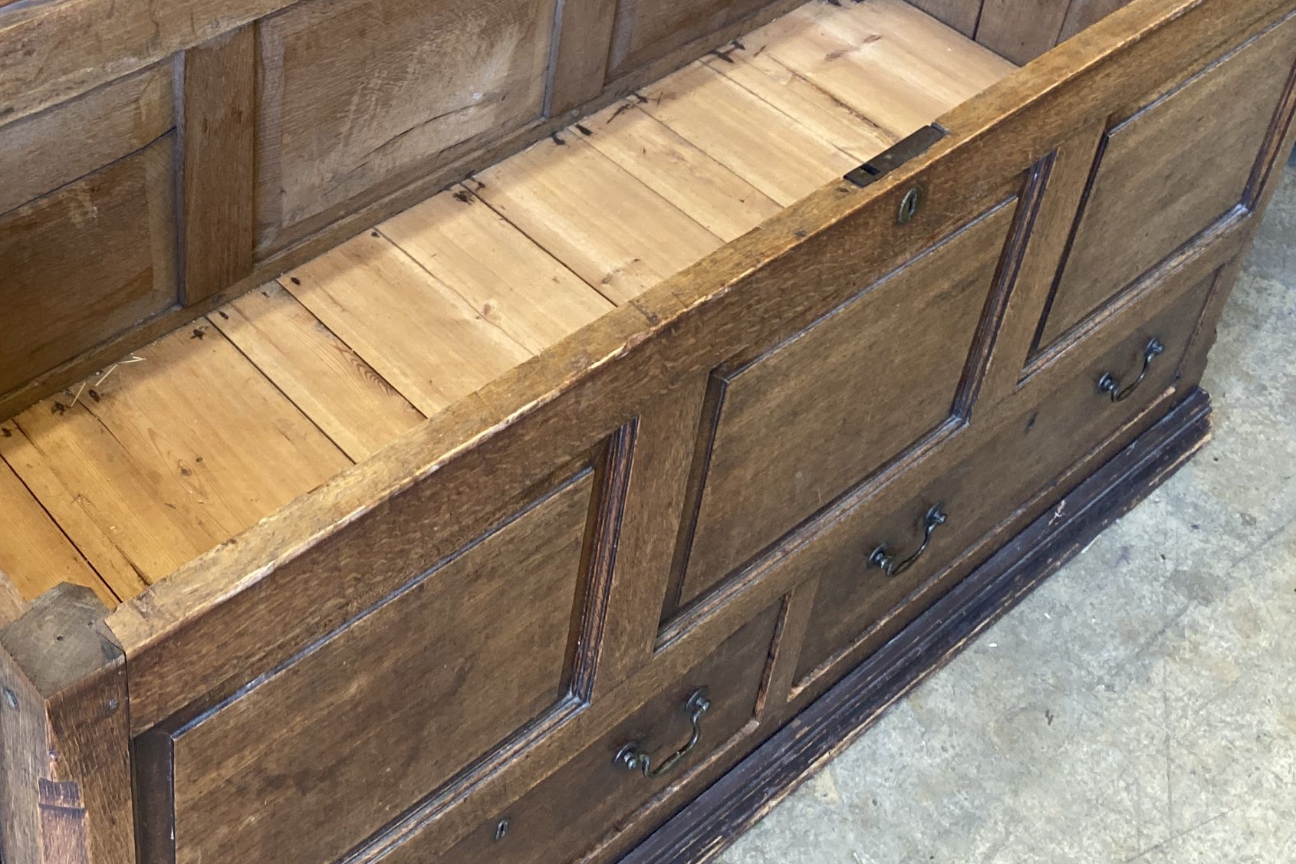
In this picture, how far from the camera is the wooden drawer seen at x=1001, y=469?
~2.15 m
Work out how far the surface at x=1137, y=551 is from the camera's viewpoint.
~2.30 m
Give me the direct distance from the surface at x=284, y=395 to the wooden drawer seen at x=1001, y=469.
~0.59 m
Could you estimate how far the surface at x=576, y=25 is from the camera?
~2.24 m
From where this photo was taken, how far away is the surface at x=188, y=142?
~1.98 m
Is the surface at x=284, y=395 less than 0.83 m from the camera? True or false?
false
